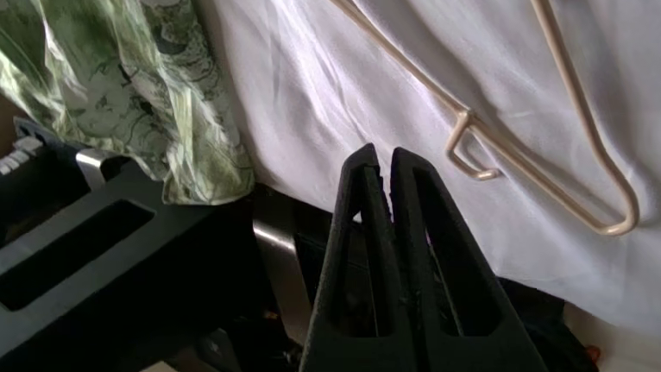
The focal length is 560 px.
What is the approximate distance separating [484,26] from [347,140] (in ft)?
0.396

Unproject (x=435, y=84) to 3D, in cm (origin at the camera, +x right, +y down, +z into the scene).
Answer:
(3.8, -3.7, 20.1)

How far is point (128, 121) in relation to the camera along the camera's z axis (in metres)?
0.437

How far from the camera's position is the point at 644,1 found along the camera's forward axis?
0.457ft

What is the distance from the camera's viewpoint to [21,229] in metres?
0.764

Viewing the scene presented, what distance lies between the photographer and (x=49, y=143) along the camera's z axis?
2.450 feet

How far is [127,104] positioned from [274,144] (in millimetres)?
163

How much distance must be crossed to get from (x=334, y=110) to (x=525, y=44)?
0.380ft

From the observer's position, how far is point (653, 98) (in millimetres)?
158

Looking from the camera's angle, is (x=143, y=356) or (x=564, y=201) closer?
(x=564, y=201)

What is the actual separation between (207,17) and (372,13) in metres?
0.110

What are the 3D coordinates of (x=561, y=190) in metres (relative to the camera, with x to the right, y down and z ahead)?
(0.085, 0.002, 0.203)

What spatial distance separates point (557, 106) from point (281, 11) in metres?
0.120

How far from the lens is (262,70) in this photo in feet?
0.909

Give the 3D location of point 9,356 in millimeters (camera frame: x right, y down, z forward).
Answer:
(-236, 125, 411)

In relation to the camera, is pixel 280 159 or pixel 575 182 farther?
pixel 280 159

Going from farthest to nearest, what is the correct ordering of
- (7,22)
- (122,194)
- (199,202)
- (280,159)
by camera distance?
(122,194) > (199,202) > (7,22) > (280,159)

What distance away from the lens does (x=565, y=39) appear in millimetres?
159

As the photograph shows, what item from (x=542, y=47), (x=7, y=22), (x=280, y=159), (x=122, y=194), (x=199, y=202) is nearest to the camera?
(x=542, y=47)

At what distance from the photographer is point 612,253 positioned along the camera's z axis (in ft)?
0.693

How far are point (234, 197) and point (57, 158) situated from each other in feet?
1.605

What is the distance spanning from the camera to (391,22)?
193 mm

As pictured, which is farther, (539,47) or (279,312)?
(279,312)
